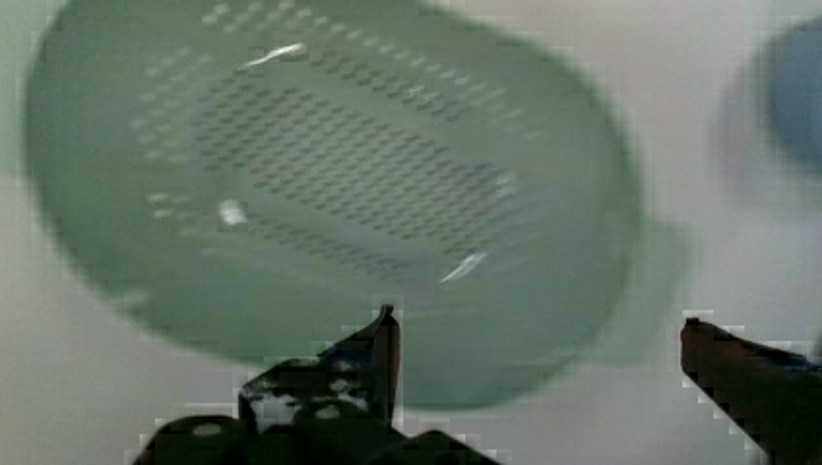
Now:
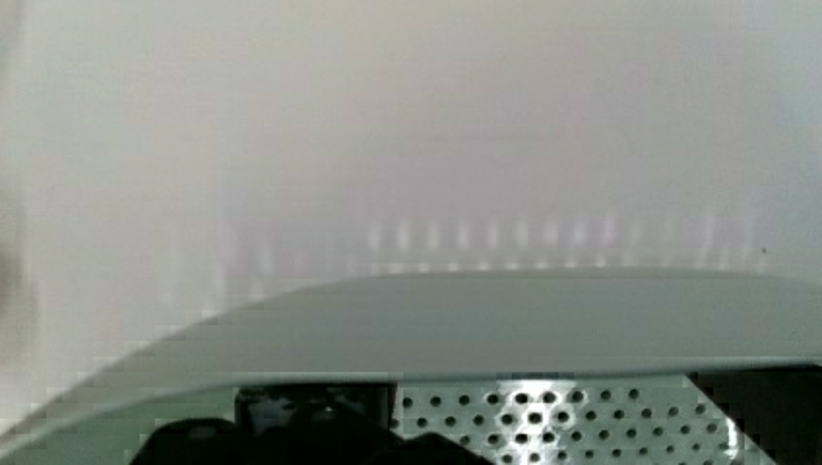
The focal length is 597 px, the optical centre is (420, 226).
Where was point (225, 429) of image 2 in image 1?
on the gripper
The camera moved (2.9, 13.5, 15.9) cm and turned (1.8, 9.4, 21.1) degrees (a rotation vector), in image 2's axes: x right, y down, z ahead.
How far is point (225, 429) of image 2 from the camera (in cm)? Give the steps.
In image 1: it moves with the camera, so can't triangulate
Estimated depth ≈ 9.7 cm
